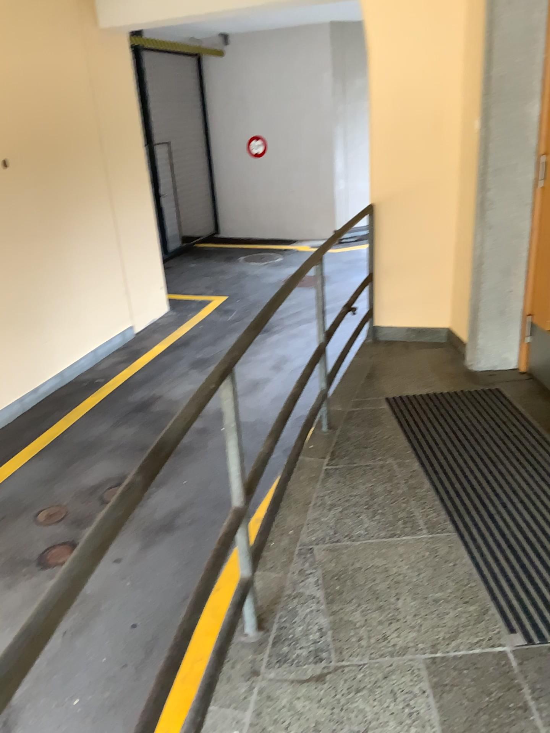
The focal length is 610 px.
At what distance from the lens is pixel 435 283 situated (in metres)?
4.09

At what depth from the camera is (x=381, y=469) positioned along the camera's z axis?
2752mm

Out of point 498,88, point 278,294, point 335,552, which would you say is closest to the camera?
point 278,294

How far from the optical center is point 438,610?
1.96 metres

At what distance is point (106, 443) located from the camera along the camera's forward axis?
16.0 feet

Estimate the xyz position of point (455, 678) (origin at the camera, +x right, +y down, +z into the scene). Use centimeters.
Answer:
(51, 91, 172)

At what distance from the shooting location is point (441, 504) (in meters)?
2.49

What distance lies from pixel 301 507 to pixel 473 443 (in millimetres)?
941

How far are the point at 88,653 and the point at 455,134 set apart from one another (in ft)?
11.5

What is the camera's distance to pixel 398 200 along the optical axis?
12.9ft

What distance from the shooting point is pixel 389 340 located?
423cm

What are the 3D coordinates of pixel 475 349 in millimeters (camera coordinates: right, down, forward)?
(1200, -54, 3627)

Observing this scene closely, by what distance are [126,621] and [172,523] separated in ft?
2.61

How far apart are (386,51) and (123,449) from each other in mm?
3345

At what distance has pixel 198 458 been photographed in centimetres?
473

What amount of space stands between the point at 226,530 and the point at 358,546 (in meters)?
0.74

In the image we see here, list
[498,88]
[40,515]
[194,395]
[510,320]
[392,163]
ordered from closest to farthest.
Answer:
[194,395], [498,88], [510,320], [392,163], [40,515]

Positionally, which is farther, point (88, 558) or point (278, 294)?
point (278, 294)

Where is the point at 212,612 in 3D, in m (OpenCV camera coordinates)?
(-0.17, 0.69, 1.66)

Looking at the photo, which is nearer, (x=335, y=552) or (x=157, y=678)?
(x=335, y=552)

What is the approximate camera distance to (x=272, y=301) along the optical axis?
2.04m

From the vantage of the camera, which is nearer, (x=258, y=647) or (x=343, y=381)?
(x=258, y=647)

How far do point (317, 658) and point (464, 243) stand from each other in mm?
2804
